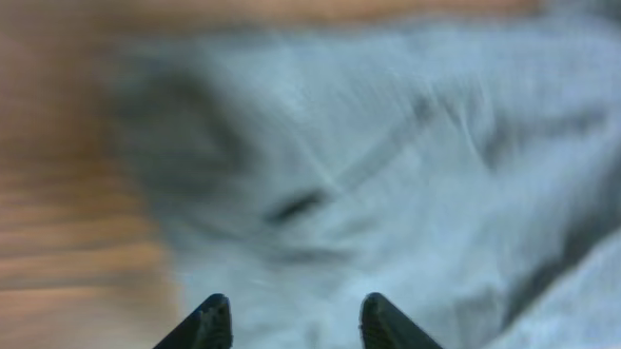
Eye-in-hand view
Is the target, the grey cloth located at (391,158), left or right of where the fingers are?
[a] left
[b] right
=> b
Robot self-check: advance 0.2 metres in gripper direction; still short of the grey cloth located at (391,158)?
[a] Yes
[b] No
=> b
